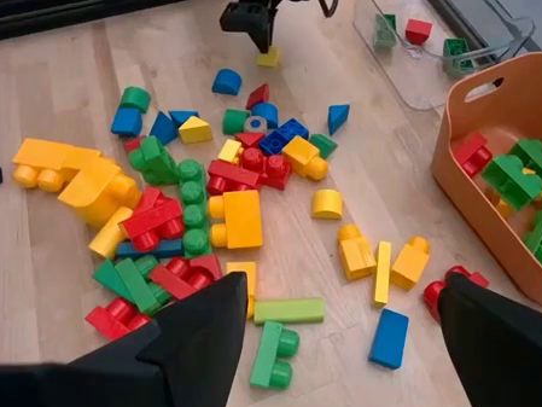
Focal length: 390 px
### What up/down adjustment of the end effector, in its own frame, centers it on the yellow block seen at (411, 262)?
Down by 14.4 centimetres.

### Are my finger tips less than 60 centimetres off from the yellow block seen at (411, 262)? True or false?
True.

